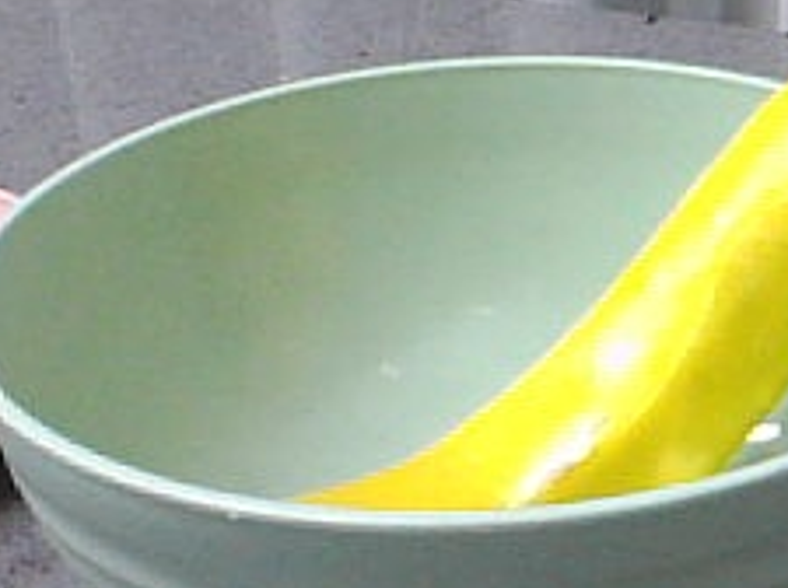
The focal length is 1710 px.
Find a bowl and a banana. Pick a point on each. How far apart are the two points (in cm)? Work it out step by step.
Bowl: at (246, 302), depth ≈ 39.5 cm
Banana: at (646, 400), depth ≈ 34.1 cm
Gap across the image ≈ 9.3 cm
Depth gap = 39.5 - 34.1 = 5.4 cm
Distance = √(gap across the image² + depth gap²) = √(9.3² + 5.4²) = 10.8 cm
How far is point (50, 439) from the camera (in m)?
0.264
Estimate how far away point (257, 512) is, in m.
0.247
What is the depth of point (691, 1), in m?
0.774
